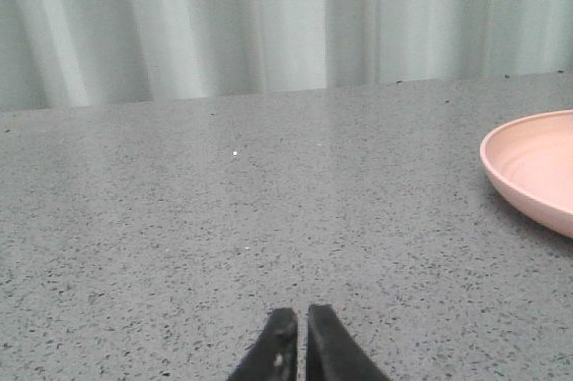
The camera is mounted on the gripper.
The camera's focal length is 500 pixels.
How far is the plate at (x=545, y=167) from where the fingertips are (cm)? 30.0
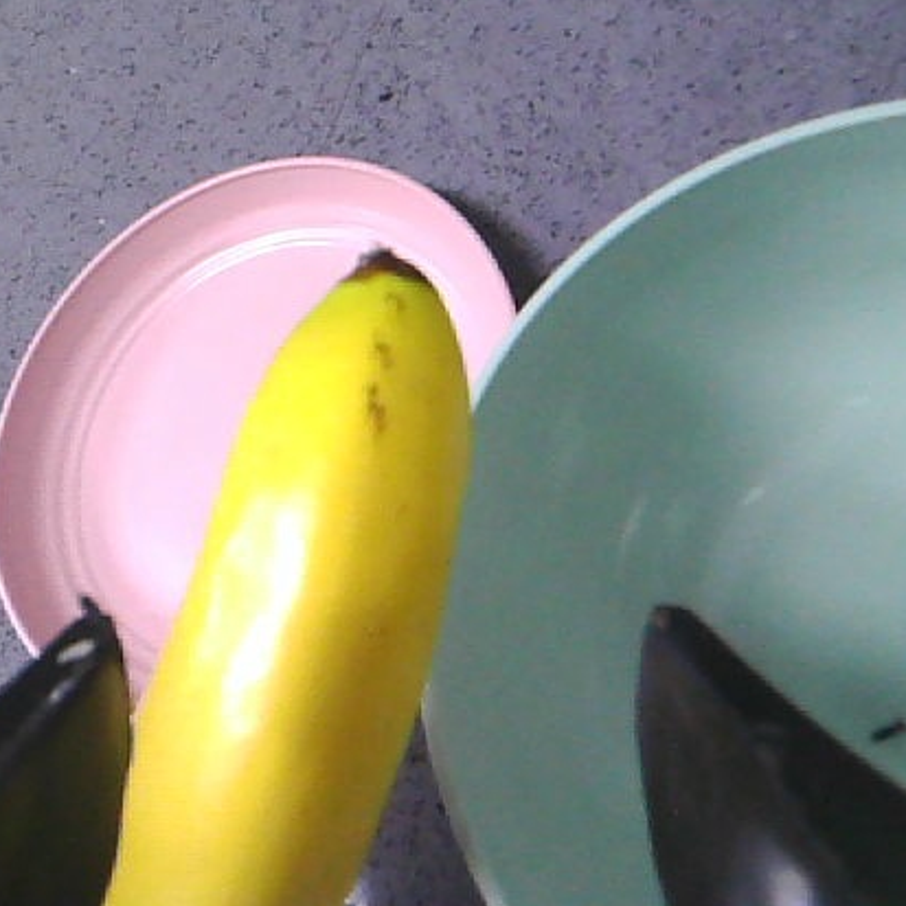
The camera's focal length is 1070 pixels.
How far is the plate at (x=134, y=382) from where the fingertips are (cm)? 29.3
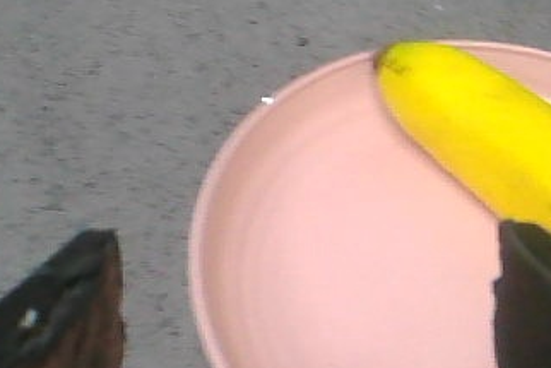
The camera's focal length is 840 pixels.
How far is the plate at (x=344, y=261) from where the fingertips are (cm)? 19.0
